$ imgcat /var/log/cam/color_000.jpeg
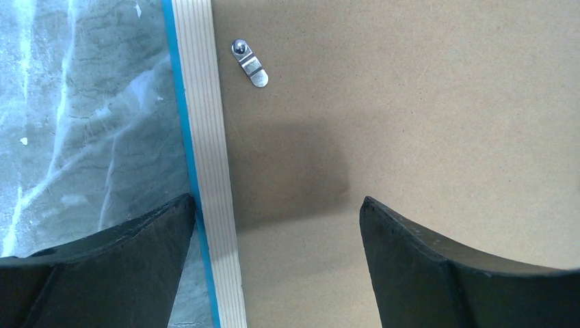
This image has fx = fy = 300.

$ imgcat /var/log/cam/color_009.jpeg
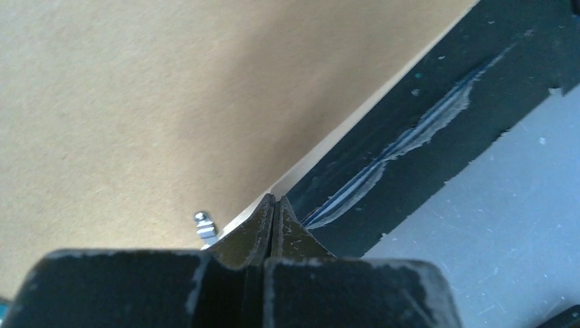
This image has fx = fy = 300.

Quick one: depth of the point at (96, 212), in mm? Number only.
159

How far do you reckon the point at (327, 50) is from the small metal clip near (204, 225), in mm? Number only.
121

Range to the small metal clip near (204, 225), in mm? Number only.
178

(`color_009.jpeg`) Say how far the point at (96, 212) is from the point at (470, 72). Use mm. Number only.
225

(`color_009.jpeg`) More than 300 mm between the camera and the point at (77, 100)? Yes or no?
No

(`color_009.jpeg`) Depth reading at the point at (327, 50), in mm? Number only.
146

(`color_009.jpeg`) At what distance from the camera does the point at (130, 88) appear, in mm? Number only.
137

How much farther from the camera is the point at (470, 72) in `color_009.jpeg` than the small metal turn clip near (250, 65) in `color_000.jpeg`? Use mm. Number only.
26

